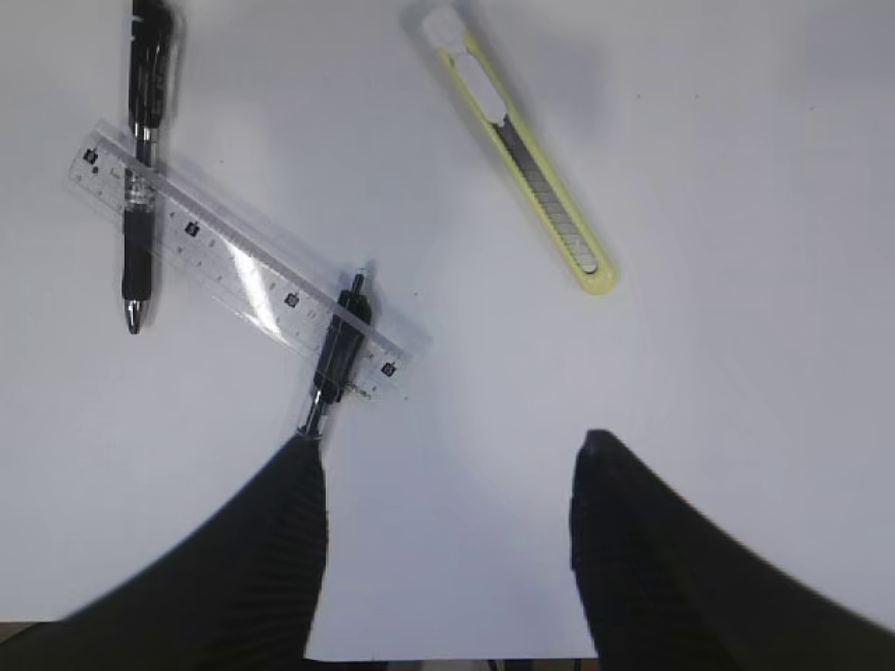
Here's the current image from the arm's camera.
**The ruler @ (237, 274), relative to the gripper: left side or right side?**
Left

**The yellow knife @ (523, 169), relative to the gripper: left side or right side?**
Right

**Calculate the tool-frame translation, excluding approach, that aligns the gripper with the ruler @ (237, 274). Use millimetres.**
83 millimetres left, 33 millimetres down

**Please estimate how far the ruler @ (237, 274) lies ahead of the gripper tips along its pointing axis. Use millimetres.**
Around 171 millimetres

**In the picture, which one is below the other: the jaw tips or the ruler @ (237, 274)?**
The jaw tips

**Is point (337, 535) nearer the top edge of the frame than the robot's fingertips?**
No

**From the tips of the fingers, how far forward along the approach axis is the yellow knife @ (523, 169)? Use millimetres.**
Around 170 millimetres

